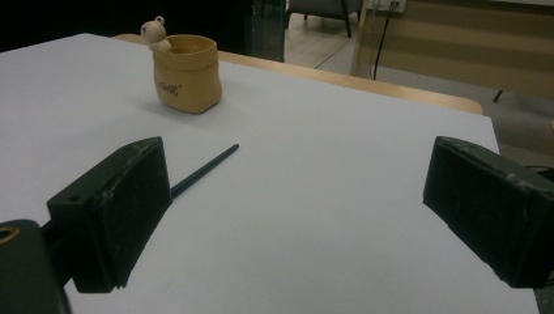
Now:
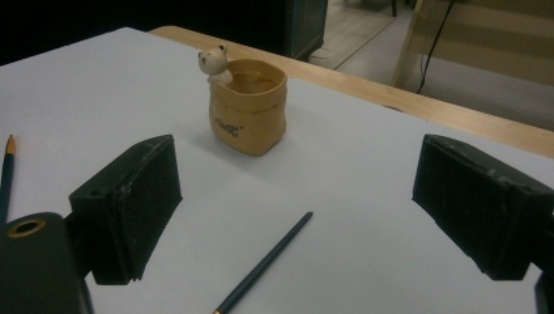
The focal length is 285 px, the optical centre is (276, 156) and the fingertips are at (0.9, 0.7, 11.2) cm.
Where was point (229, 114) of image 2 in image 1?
[169, 75]
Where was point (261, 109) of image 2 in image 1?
[195, 68]
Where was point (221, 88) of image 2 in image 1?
[160, 52]
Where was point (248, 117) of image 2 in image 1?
[184, 75]
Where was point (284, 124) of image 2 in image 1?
[219, 87]
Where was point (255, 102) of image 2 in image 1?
[188, 61]
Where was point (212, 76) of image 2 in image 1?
[152, 43]
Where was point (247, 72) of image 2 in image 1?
[186, 47]
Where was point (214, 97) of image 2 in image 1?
[156, 62]
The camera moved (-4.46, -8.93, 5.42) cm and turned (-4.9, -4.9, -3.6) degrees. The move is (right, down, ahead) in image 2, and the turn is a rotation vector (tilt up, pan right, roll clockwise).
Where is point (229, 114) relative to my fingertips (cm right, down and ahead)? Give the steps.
In image 1: (169, 75)
Lens distortion: small
Corrected for the turn = (169, 75) rotated by (4.9, 4.9, 3.6) degrees = (199, 45)
Disparity in y = 45 - 114 = -69 px
Pixels from centre = 45 - 156 = -111 px
Depth = (focal length × move down - pixels from centre × move ahead) / disparity = (285 × (-8.93) - (-111) × 5.42) / (-69) = (-2545.05 - (-601.62)) / (-69) = -1943.43 / (-69) = 28.2 cm
Right of the camera = (x - centre x) × depth / focal length = (229 - 276) × 28.2 / 285 = -4.7 cm
Down from the camera = (y - centre y) × depth / focal length = (114 - 156) × 28.2 / 285 = -4.2 cm
Offset = (right, down, depth) - fingertips = (-4.7, -4.2, 28.2) - (0.9, 0.7, 11.2) = (-5.6, -4.9, 17.0) cm
Is that point where the fingertips would close? no
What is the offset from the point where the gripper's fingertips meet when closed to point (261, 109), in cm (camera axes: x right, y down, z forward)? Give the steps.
In image 1: (195, 68)
Lens distortion: small
Corrected for the turn = (195, 68) rotated by (4.9, 4.9, 3.6) degrees = (225, 38)
Disparity in y = 38 - 109 = -71 px
Pixels from centre = 38 - 156 = -118 px
Depth = (focal length × move down - pixels from centre × move ahead) / disparity = (285 × (-8.93) - (-118) × 5.42) / (-71) = (-2545.05 - (-639.56)) / (-71) = -1905.49 / (-71) = 26.8 cm
Right of the camera = (x - centre x) × depth / focal length = (261 - 276) × 26.8 / 285 = -1.4 cm
Down from the camera = (y - centre y) × depth / focal length = (109 - 156) × 26.8 / 285 = -4.4 cm
Offset = (right, down, depth) - fingertips = (-1.4, -4.4, 26.8) - (0.9, 0.7, 11.2) = (-2.3, -5.1, 15.6) cm
Is that point where the fingertips would close? no
